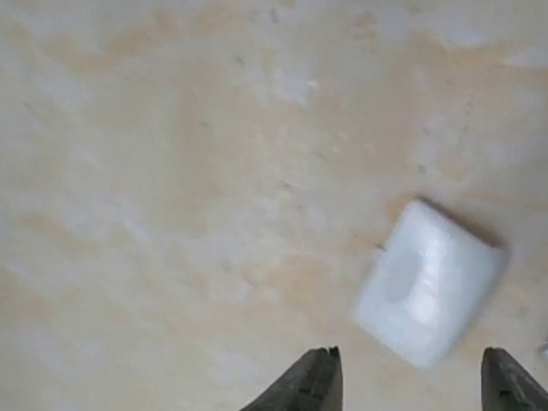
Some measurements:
Input: How far into the scene is the spot at pixel <75, 16>, counting from the camera?
Output: around 27.6cm
Input: Report the depth value at the spot at pixel <20, 348>.
Output: around 33.9cm
Input: From this vantage point, how far off is the spot at pixel <120, 230>?
Output: around 28.8cm
